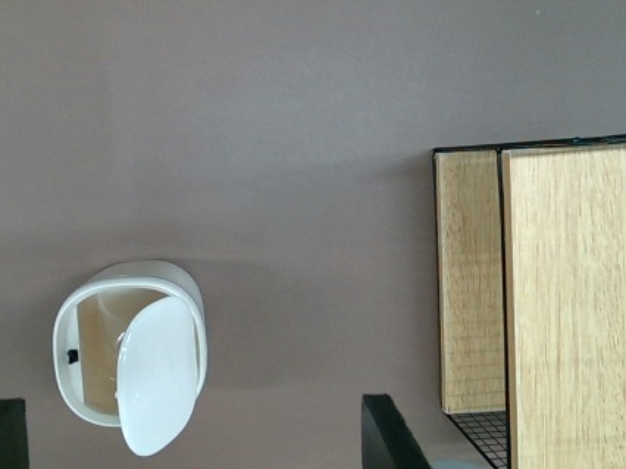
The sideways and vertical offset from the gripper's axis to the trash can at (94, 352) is 117 mm left and 127 mm down.
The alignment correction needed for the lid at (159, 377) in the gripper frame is 55 mm left and 135 mm down.
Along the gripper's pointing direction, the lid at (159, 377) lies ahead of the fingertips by 301 mm.
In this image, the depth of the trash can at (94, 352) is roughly 500 mm.
